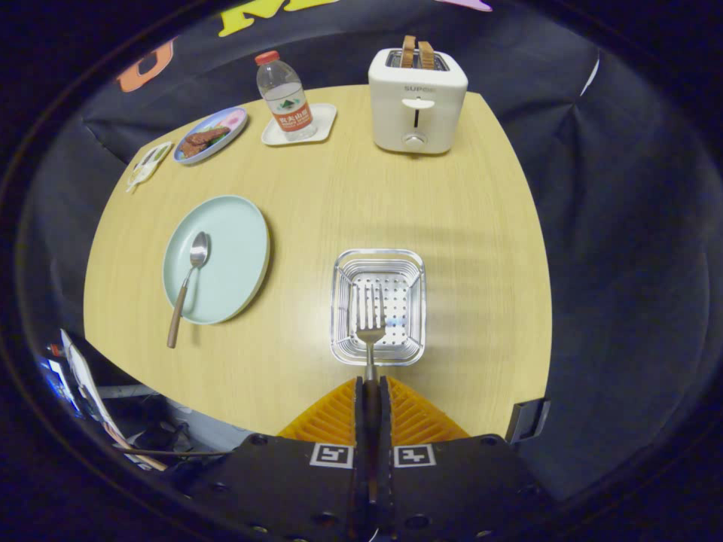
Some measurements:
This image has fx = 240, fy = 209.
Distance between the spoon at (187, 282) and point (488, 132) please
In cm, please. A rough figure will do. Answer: 60 centimetres.
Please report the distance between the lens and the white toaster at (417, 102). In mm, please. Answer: 212 millimetres.
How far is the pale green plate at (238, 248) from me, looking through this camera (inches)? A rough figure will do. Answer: 13 inches.
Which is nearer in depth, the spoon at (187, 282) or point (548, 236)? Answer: The spoon at (187, 282).
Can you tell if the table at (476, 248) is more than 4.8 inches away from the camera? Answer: Yes.
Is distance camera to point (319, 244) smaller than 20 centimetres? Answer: No.
